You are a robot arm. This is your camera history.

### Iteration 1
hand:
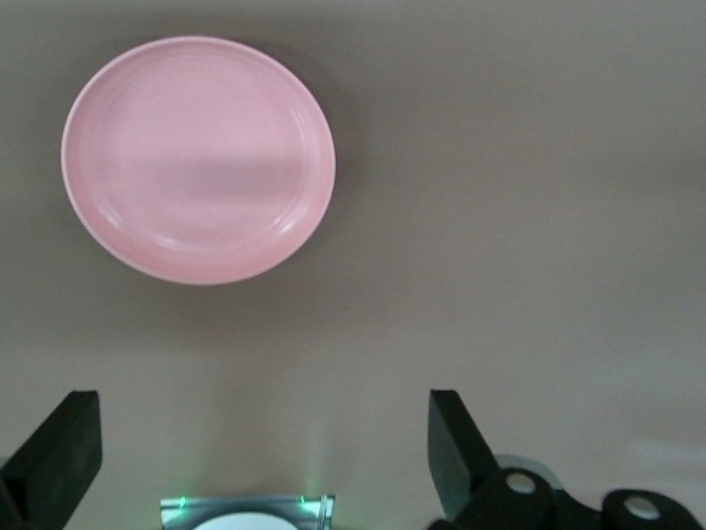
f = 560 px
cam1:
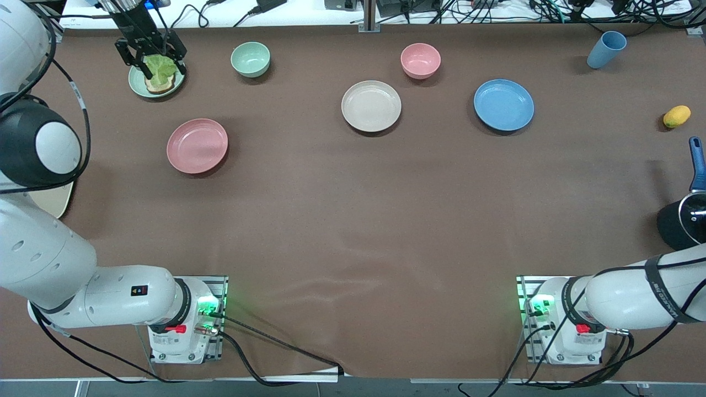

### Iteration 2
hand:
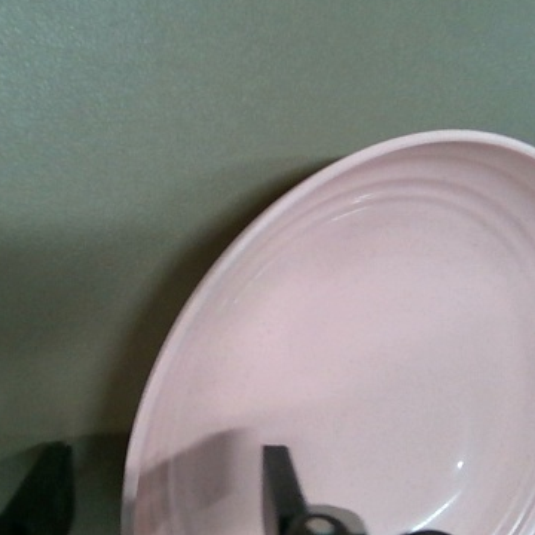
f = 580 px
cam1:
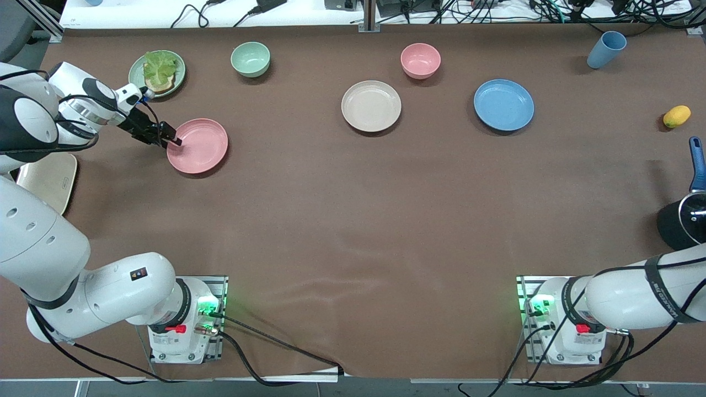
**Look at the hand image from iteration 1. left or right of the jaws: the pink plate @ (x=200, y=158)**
Left, judging by the image.

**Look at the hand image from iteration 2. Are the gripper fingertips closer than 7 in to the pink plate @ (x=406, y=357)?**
Yes

